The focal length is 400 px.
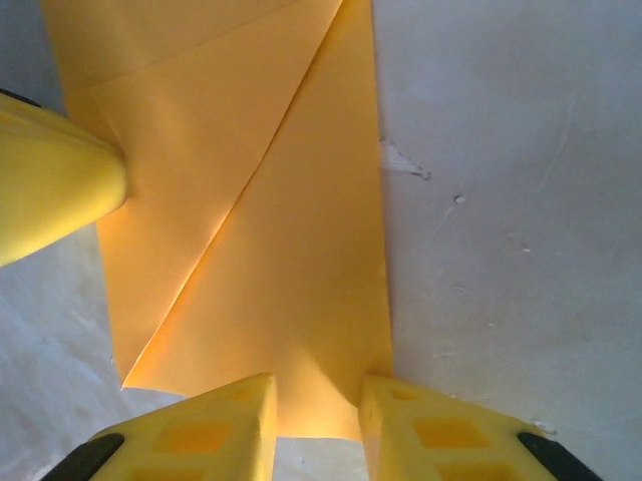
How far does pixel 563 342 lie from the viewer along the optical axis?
0.07 m

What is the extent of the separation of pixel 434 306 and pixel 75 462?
6.6 cm

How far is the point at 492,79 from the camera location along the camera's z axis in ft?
0.22

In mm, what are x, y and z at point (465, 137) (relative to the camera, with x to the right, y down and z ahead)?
(26, -19, 70)

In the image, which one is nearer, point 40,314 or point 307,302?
point 307,302

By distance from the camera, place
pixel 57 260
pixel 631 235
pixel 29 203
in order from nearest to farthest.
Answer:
1. pixel 631 235
2. pixel 29 203
3. pixel 57 260

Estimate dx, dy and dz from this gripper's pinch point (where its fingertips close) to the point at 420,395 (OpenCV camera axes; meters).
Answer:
(0.019, -0.006, -0.016)

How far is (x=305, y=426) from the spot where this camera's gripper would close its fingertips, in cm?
1.7

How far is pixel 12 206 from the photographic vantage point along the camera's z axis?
0.286 ft

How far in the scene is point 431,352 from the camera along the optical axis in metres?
0.08

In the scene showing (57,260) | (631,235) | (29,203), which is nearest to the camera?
(631,235)

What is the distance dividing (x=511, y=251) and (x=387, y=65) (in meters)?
0.04

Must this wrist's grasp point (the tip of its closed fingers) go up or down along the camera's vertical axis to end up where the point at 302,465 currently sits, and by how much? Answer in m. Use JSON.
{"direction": "down", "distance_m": 0.026}

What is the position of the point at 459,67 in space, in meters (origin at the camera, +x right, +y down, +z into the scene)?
(0.024, -0.031, 0.068)

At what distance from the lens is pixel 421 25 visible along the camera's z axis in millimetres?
70

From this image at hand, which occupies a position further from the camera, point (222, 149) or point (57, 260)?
point (57, 260)

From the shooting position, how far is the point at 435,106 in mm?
72

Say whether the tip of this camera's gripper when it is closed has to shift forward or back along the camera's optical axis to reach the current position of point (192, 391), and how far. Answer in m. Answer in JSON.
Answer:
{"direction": "forward", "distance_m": 0.029}

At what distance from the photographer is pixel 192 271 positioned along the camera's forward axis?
0.11 m

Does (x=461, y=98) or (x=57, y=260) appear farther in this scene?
(x=57, y=260)

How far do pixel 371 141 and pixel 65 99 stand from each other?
102 millimetres

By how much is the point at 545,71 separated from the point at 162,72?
8.7 centimetres

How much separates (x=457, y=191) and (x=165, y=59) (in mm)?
79

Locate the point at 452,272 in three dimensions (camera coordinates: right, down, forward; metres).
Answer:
(0.026, 0.005, 0.077)

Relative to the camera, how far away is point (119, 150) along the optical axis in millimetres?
114

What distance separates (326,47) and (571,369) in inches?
3.02

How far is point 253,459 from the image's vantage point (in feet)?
0.21
